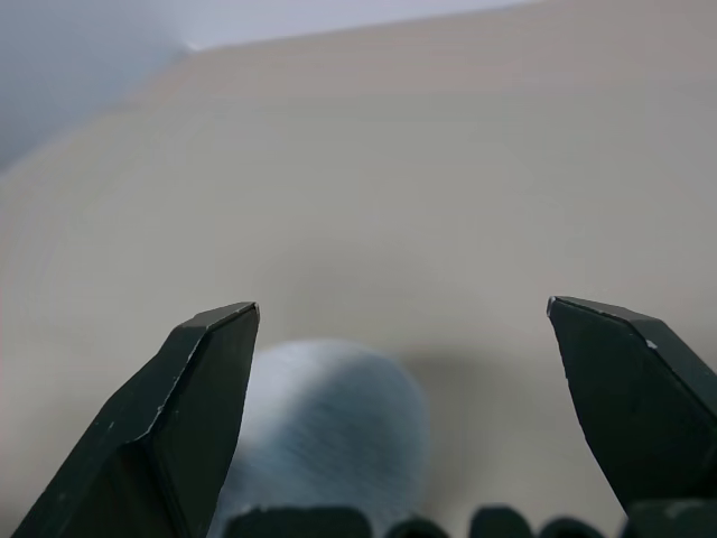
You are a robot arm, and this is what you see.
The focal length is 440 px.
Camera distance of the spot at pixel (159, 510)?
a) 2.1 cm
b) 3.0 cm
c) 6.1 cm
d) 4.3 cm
c
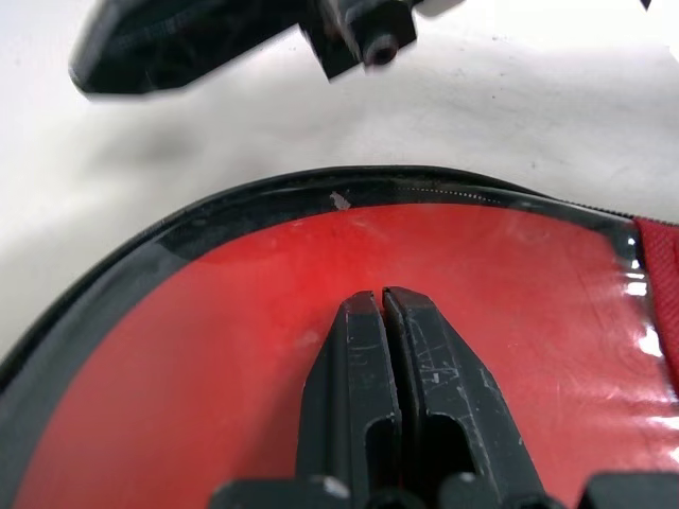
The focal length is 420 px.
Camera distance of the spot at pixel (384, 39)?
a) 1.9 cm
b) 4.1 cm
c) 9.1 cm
c
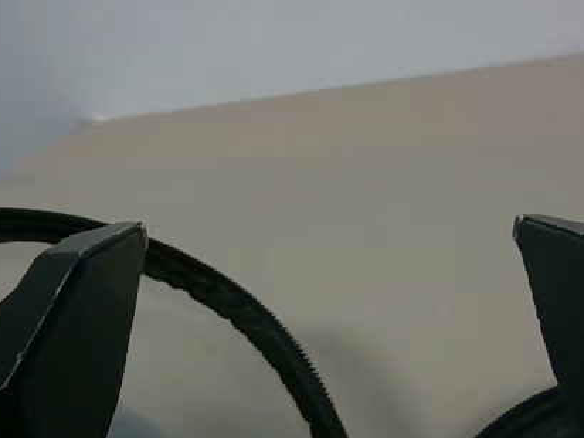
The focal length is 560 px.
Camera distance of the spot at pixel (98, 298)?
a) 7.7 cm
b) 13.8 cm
a
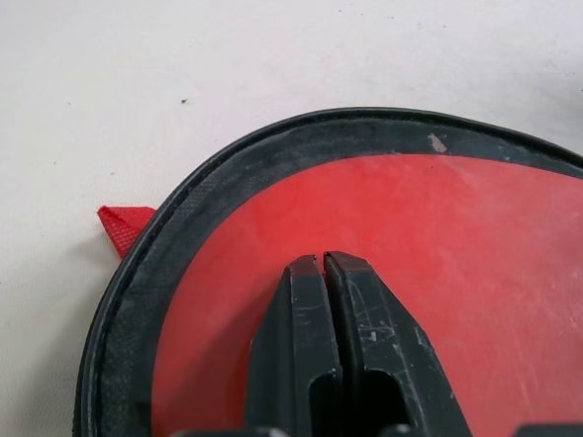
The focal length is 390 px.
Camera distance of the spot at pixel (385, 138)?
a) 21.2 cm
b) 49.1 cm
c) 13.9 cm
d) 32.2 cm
c
